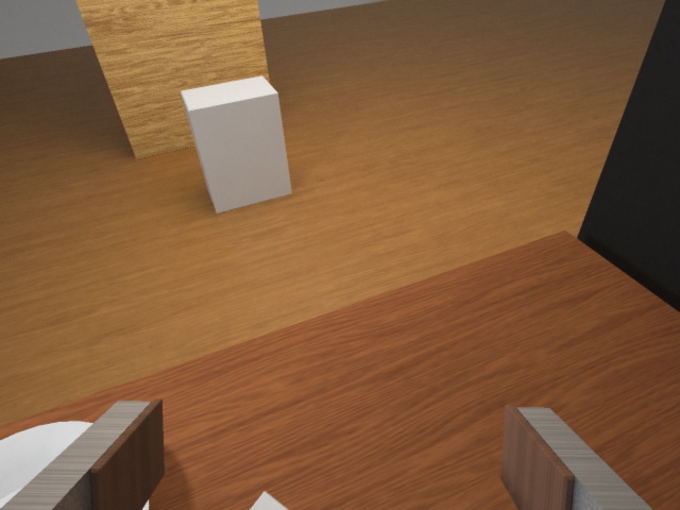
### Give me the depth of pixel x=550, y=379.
about 43cm

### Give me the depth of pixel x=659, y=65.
about 47cm

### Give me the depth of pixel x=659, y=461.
about 36cm

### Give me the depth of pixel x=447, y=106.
about 242cm

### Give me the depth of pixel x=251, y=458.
about 38cm

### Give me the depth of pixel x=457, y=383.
about 43cm

